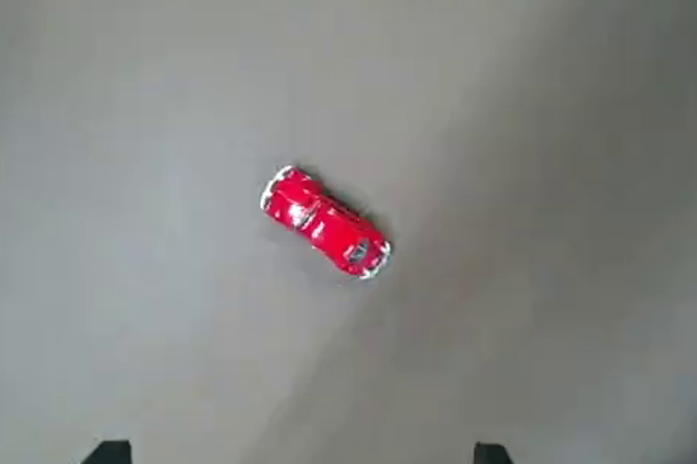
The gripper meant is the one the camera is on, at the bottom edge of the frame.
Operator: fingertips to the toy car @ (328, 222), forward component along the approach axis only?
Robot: 32.3 centimeters or so.
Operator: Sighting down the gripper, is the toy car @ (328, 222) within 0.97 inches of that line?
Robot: nope
